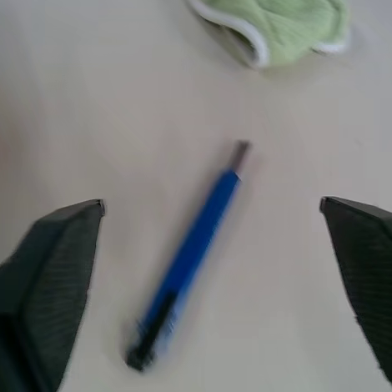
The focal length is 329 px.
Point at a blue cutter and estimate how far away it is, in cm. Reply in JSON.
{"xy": [188, 258], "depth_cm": 17.3}
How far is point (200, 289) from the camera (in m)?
0.172
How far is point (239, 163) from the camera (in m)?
0.211
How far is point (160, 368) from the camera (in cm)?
15.0
